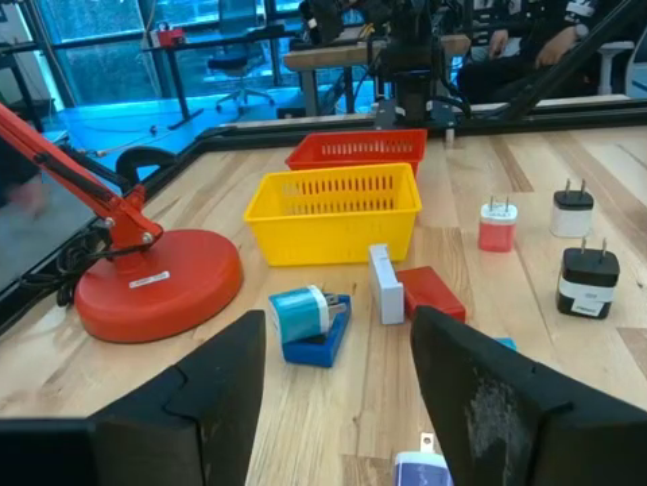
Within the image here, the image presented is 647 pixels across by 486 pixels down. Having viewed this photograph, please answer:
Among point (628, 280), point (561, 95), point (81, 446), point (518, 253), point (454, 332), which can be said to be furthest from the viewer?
point (561, 95)

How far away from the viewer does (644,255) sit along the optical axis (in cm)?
37.0

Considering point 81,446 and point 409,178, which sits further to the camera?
point 409,178

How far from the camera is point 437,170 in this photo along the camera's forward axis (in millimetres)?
580

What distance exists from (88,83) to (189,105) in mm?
1059

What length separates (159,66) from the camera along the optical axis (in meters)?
4.467

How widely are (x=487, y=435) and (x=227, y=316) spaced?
302 millimetres

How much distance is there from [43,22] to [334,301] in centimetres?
529.2

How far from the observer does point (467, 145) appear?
658 millimetres

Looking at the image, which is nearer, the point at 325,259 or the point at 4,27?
the point at 325,259

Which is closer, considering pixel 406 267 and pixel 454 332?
pixel 454 332

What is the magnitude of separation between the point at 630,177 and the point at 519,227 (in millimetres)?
177

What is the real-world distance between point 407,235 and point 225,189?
32.2 centimetres

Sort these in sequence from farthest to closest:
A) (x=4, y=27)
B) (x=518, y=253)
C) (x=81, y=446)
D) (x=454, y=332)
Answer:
(x=4, y=27), (x=518, y=253), (x=454, y=332), (x=81, y=446)

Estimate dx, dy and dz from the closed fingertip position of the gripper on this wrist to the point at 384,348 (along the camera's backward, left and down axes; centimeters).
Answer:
(-19.7, -3.8, 5.4)

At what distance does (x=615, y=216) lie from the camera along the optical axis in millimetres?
429

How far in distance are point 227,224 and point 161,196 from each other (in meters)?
0.165

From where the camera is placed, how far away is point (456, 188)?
1.728 ft

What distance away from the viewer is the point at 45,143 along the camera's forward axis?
1.164 feet

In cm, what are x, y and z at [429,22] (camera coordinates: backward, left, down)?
(-60.9, -14.6, -30.4)

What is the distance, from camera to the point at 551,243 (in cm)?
40.2

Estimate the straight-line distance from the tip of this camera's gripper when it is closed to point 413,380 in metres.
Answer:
0.190

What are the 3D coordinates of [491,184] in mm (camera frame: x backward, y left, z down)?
(-527, -199, -70)

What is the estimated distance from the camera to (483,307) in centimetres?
33.4

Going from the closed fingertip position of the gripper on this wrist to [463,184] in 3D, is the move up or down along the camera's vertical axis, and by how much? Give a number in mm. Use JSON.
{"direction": "up", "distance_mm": 91}

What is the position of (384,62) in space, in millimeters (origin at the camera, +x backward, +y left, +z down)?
(-647, -90, -264)

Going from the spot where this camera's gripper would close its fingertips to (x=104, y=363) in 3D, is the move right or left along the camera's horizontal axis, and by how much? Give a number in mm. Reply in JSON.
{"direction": "left", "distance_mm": 170}
